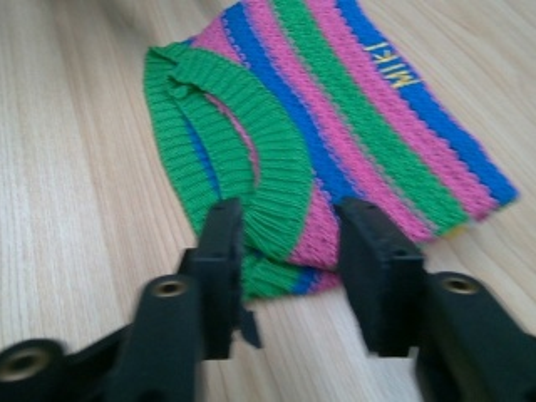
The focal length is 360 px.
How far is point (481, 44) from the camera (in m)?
0.256
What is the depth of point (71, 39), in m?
0.211
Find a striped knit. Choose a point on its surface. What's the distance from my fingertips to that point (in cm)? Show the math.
Where the fingertips would meet: at (289, 228), depth ≈ 11.2 cm
Striped knit: at (302, 121), depth ≈ 17.2 cm
Ahead = object depth − fingertip depth = 17.2 − 11.2 = 6.0 cm
Right of the fingertips ≈ 1.1 cm
Down from the fingertips ≈ -4.6 cm
Straight-line distance = √(ahead² + right² + down²) = √(6.0² + 1.1² + (-4.6)²) = 7.6 cm
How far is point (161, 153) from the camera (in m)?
0.176
